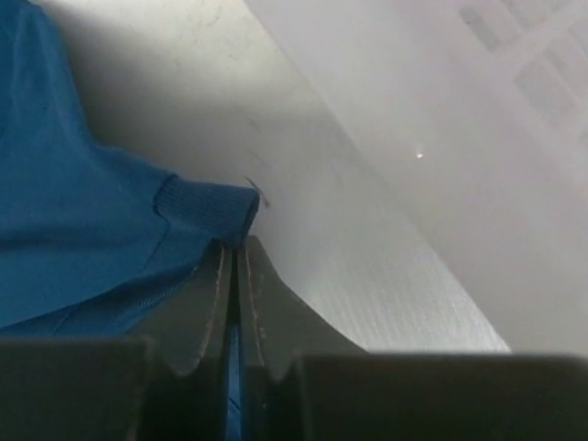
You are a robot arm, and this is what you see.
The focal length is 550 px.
distance from the spot at <73, 295> to the ribbed hem at <208, 205>: 3.0 inches
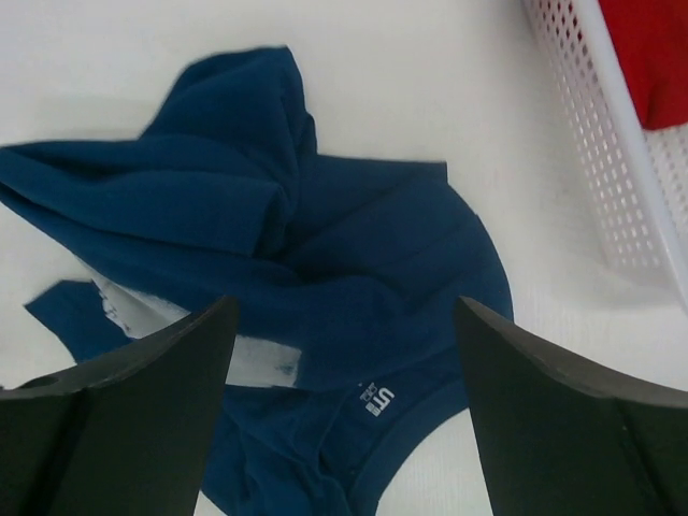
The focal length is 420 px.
distance from the spot at <429, 306> to the basket at <602, 161>: 6.4 inches
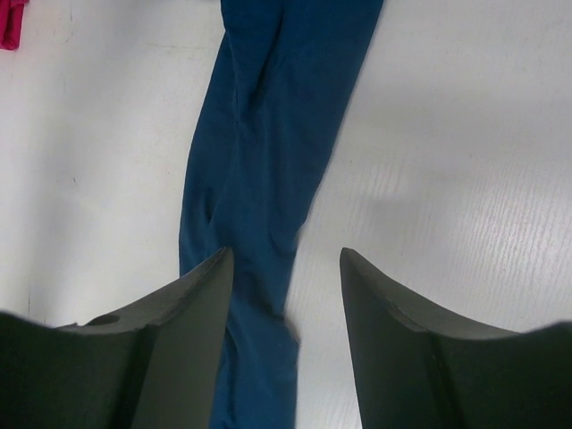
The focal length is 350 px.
distance from the spot at <372, 389> to the shirt at <269, 134>: 10.0 inches
